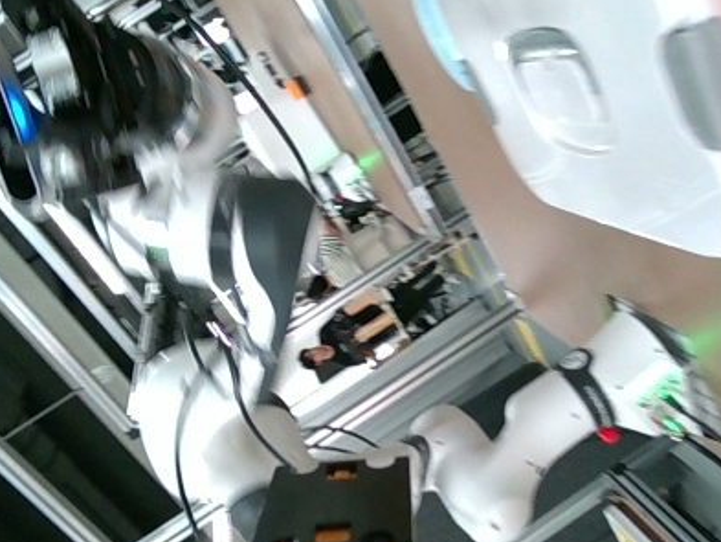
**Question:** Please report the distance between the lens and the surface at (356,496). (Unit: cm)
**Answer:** approx. 13.8 cm

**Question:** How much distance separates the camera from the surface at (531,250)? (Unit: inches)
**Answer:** approx. 53.3 in

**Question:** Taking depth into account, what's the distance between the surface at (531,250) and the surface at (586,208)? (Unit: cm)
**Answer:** approx. 79.2 cm

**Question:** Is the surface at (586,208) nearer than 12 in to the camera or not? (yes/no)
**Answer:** no

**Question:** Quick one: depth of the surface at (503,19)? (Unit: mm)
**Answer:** approx. 528 mm

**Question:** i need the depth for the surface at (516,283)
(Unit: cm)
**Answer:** approx. 160.1 cm

